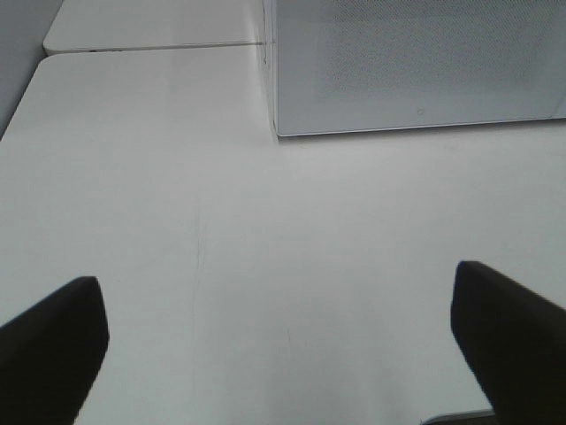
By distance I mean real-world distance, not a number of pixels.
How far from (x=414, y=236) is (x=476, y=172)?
0.128 m

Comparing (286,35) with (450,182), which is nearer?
(286,35)

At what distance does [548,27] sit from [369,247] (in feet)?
0.978

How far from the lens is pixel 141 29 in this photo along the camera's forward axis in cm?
74.1

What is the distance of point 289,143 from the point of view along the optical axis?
1.790 ft

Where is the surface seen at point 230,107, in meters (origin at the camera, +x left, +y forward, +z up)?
(0.070, 0.597, 0.117)

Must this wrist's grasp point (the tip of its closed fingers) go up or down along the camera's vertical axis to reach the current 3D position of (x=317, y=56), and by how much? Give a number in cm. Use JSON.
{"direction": "up", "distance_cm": 17.3}

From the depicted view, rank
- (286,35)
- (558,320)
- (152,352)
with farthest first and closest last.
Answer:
(286,35), (152,352), (558,320)

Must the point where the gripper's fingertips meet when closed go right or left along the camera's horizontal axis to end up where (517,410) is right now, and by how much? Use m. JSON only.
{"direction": "right", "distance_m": 0.051}

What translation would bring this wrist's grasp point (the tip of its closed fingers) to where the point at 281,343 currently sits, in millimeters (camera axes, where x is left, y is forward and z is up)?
(0, 255, -97)

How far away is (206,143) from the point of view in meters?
0.548

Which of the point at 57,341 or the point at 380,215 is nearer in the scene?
the point at 57,341

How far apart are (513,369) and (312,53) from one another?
0.393 meters

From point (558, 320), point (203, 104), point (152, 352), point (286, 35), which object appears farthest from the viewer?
point (203, 104)

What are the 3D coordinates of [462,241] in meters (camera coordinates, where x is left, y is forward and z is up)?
(-0.183, 0.445, -0.049)

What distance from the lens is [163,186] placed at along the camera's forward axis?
1.638 feet

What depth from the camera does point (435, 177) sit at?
1.656 feet

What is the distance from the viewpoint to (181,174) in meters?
0.512

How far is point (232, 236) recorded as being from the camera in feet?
1.481

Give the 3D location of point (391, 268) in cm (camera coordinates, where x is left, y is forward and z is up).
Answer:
(-10.7, 42.5, -7.3)

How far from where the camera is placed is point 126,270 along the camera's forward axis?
42.5cm

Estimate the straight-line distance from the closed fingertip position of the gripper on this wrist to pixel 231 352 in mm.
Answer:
273

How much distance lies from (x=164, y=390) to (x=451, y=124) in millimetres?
439

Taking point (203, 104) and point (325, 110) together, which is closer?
point (325, 110)

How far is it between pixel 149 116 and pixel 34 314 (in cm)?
52.1

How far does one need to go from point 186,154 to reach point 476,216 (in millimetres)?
338

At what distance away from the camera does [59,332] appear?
0.320 ft
